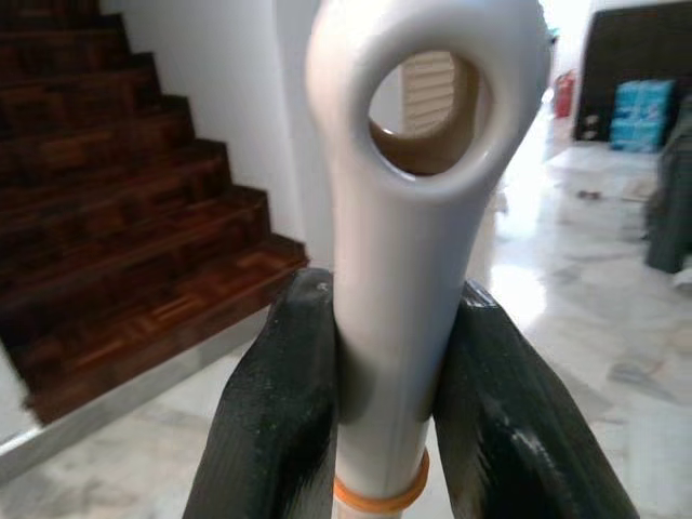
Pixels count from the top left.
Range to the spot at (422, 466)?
approx. 11.3 centimeters
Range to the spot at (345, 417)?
approx. 8.1 centimeters
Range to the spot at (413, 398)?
approx. 7.7 centimeters
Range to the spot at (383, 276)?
approx. 6.3 centimeters
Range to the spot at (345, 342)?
approx. 7.3 centimeters
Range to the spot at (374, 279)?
approx. 6.4 centimeters
